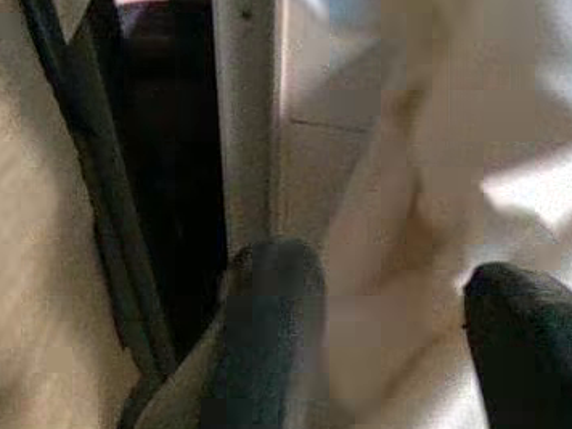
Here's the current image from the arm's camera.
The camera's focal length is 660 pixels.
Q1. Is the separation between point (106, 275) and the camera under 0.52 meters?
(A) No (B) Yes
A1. (B)

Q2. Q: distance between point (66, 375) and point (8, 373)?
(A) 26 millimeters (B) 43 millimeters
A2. (B)

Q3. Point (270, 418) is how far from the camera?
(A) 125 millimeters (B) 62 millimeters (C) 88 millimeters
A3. (B)

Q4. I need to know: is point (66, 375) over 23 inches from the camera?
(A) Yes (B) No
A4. (B)

